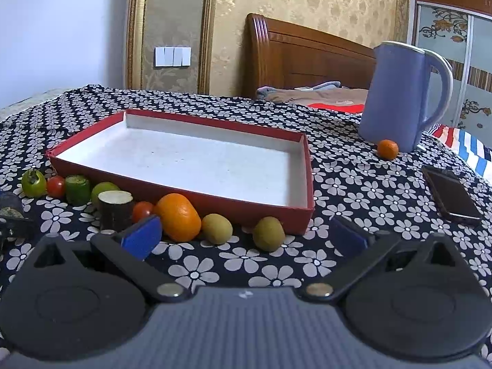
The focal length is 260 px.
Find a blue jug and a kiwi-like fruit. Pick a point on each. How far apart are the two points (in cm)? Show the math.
Blue jug: pixel (402, 95), depth: about 45.1 cm
Kiwi-like fruit: pixel (269, 233), depth: about 20.9 cm
Gap across the image: about 36.5 cm
Depth gap = 45.1 - 20.9 = 24.2 cm
Total distance = sqrt(gap across the image^2 + depth gap^2) = sqrt(36.5^2 + 24.2^2) = 43.8 cm
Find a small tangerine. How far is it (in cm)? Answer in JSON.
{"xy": [387, 148], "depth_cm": 42.3}
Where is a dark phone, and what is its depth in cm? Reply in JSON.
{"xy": [452, 194], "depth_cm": 29.9}
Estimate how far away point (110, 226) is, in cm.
19.4
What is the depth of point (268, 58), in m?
1.309
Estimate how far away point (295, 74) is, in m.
1.454
